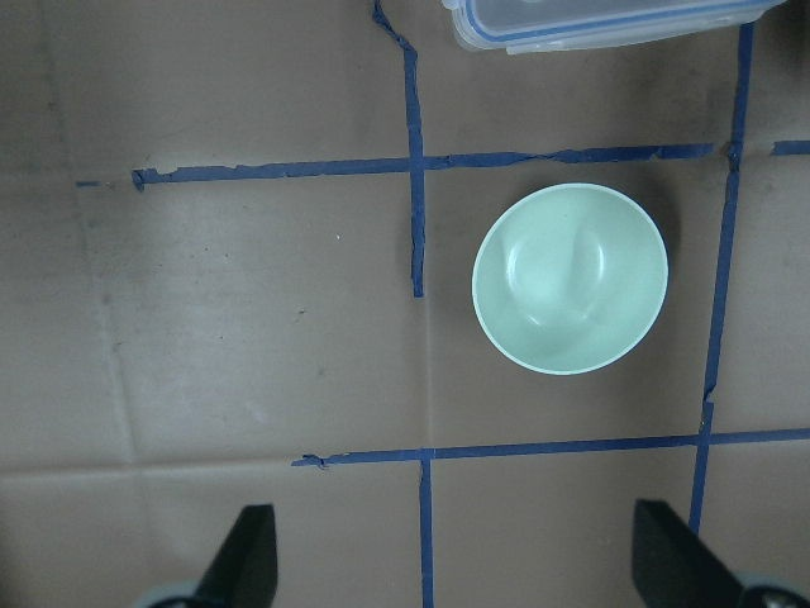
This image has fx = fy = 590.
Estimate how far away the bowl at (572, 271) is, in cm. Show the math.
Real size ≈ 13.5 cm
Opposite edges: (472, 279), (667, 279)
Size in pixels = 667 − 472 = 195 px
Distance = focal length × real size / size in pixels = 590 × 13.5 / 195 = 40.8 cm
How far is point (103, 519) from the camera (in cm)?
50.0
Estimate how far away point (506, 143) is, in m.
0.429
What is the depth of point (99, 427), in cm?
47.7
